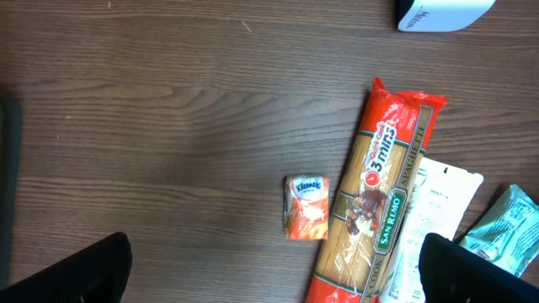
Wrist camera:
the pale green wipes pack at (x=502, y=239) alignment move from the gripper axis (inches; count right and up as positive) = 11, -7
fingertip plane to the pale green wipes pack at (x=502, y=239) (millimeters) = 179
